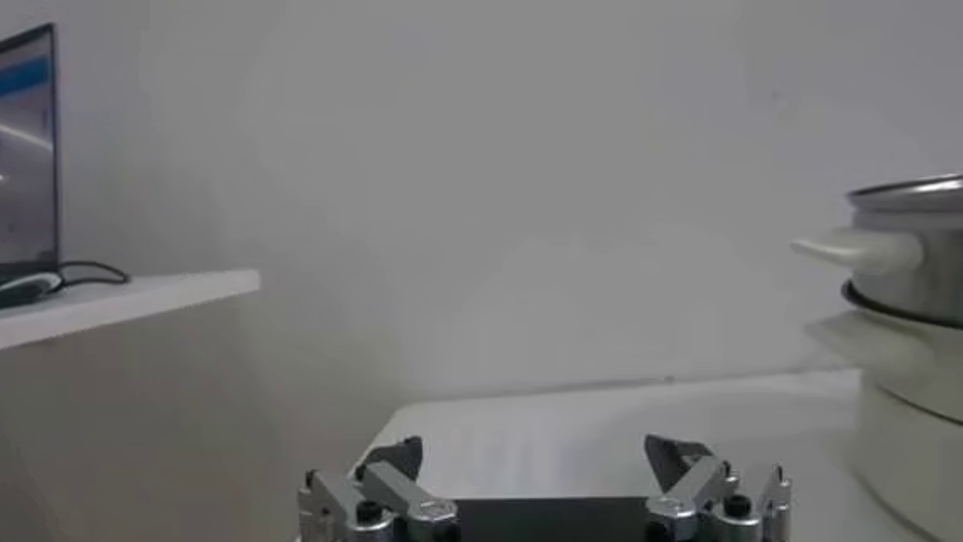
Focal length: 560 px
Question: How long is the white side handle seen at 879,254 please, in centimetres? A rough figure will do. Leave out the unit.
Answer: 8

